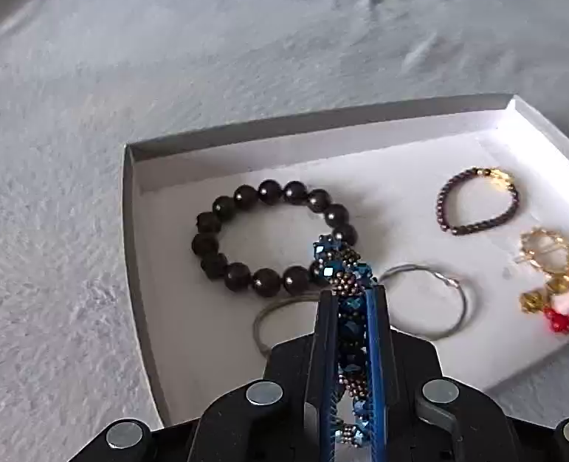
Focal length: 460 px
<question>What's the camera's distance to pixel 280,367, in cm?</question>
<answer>9.5 centimetres.</answer>
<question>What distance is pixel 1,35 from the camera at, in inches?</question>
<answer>16.2 inches.</answer>
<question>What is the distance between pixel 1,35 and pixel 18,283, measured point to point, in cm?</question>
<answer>35.8 centimetres.</answer>
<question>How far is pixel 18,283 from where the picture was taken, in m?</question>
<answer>0.220 metres.</answer>
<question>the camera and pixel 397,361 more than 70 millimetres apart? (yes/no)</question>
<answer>Yes.</answer>
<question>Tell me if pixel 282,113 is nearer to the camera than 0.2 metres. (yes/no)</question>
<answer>No.</answer>
